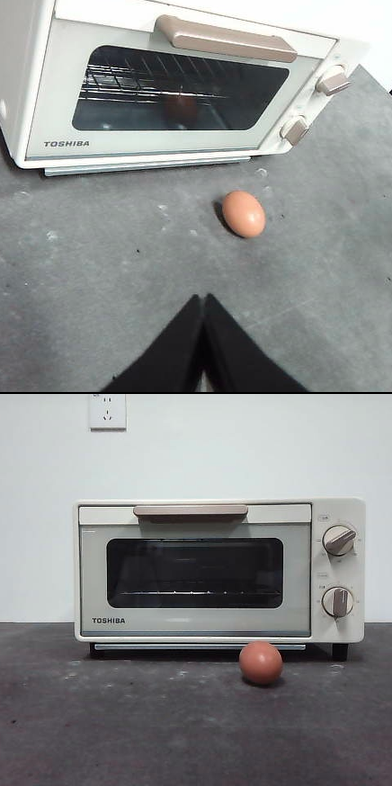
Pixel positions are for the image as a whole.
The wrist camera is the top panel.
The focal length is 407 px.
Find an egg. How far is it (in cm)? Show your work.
Location: (243, 213)
Endpoints: (232, 191), (255, 236)
Size in the image = sqrt((255 - 232)^2 + (236 - 191)^2) = 51 px
Actual size: about 5.9 cm
Distance = focal length * actual size / size in the image = 407 * 5.9 / 51 = 47.1 cm
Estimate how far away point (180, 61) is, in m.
0.36
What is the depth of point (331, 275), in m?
0.50
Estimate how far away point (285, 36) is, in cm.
38.6
